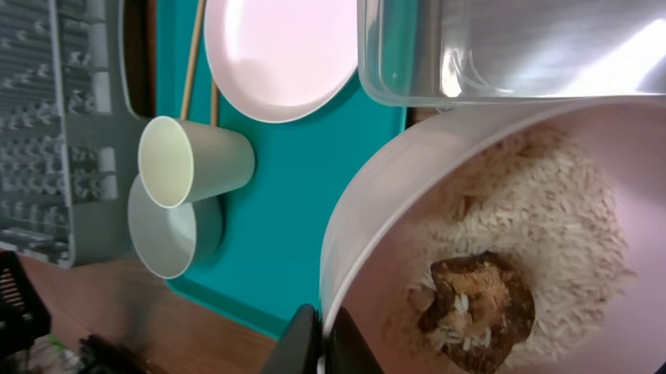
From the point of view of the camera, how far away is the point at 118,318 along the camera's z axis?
1.791 feet

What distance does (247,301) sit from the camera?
0.394 m

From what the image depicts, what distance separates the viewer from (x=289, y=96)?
13.25 inches

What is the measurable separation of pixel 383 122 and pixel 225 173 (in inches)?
5.64

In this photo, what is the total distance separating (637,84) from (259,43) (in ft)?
0.941

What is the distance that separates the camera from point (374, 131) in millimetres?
301

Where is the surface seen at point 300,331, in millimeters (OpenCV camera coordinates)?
(-7, 30, 76)

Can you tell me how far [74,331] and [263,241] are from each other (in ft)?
1.633

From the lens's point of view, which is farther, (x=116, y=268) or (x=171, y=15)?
(x=116, y=268)

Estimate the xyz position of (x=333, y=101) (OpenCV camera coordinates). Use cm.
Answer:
(0.0, -7.3, 31.9)

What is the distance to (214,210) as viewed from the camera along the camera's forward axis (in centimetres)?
38.3

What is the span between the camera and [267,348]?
38.7cm

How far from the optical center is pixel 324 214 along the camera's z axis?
1.091 feet

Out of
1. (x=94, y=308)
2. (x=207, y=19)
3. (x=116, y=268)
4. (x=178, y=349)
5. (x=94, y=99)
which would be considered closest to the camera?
(x=207, y=19)

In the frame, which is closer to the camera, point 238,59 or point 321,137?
point 321,137

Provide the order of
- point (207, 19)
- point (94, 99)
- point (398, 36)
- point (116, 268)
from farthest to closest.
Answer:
point (116, 268) → point (94, 99) → point (207, 19) → point (398, 36)

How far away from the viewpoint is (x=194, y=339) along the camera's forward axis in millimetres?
451

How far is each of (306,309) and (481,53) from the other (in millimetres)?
230

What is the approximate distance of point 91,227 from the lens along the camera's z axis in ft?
1.311

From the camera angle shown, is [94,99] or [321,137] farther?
[94,99]

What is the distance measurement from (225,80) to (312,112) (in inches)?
3.84

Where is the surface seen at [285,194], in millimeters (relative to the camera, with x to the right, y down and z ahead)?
(-45, 7, 355)

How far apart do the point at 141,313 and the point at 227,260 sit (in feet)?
0.687
